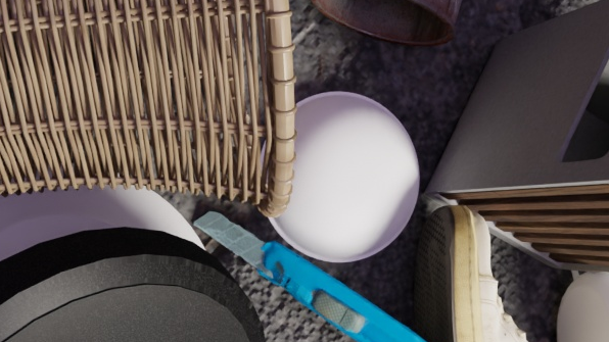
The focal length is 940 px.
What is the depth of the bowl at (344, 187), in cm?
58.9
